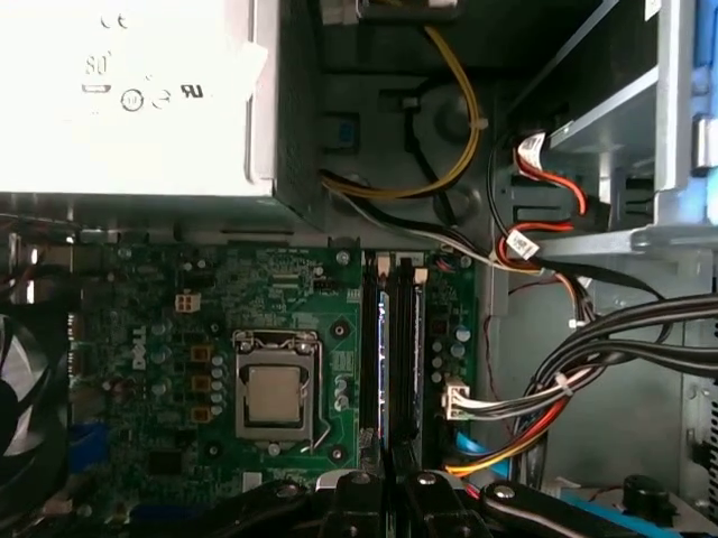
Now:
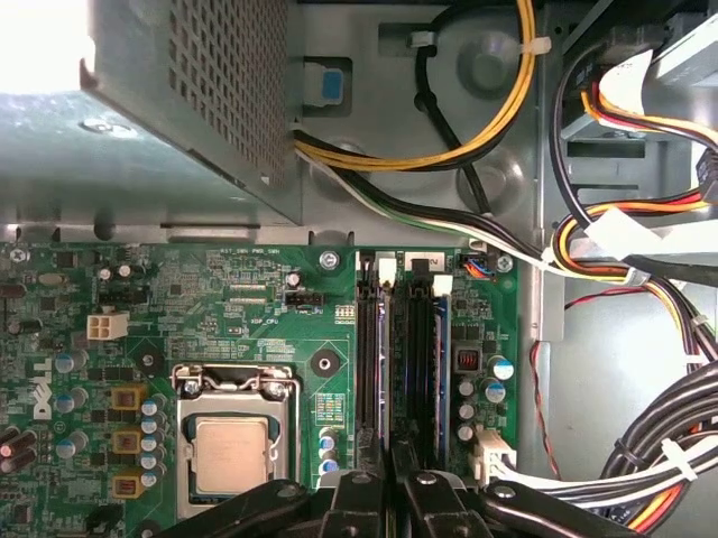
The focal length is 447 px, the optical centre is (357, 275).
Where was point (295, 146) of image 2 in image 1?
[321, 179]
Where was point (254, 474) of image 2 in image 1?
[290, 406]
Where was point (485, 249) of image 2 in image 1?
[451, 251]
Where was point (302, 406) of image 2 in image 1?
[323, 360]
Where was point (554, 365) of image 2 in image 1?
[502, 333]
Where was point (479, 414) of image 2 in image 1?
[447, 365]
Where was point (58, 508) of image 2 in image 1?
[150, 431]
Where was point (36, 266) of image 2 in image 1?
[135, 260]
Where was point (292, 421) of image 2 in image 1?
[316, 371]
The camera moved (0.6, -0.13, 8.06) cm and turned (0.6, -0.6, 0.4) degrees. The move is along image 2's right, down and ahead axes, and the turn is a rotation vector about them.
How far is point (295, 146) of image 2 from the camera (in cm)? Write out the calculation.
Match in image 1: (321, 179)
Lens distortion: small
With the camera's turn undone = (321, 179) rotated by (-0.6, 0.6, -0.4) degrees = (325, 184)
Parallax in y = 184 - 146 = 38 px
Pixels from centre = 184 - 275 = -91 px
Depth = (focal length * move down - pixels from centre * move ahead) / parallax = (447 * (-0.13) - (-91) * 8.06) / 38 = (-58.11 - (-733.46)) / 38 = 675.35 / 38 = 17.8 cm
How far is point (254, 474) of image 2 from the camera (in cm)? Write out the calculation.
Match in image 1: (290, 406)
Lens distortion: small
With the camera's turn undone = (290, 406) rotated by (-0.6, 0.6, -0.4) degrees = (296, 411)
Parallax in y = 411 - 474 = -63 px
Pixels from centre = 411 - 275 = 136 px
Depth = (focal length * move down - pixels from centre * move ahead) / parallax = (447 * (-0.13) - 136 * 8.06) / (-63) = (-58.11 - 1096.16) / (-63) = -1154.27 / (-63) = 18.3 cm
